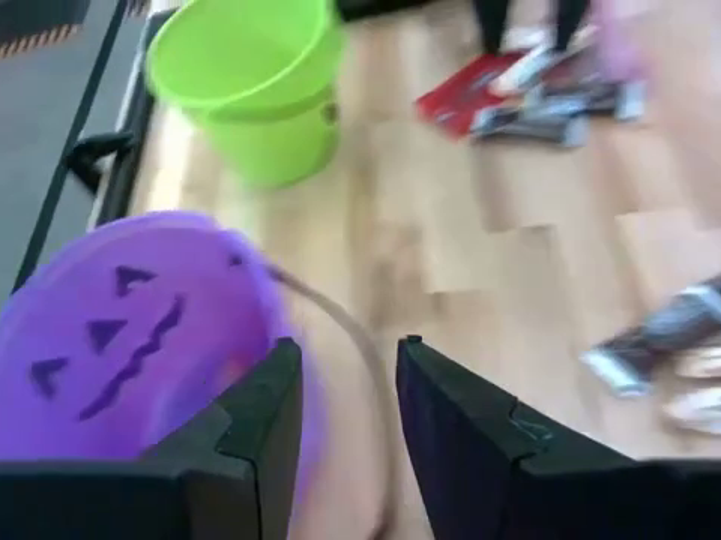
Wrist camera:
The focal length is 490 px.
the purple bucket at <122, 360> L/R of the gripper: left
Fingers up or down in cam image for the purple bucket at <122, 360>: down
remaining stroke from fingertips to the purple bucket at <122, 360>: 19.9cm
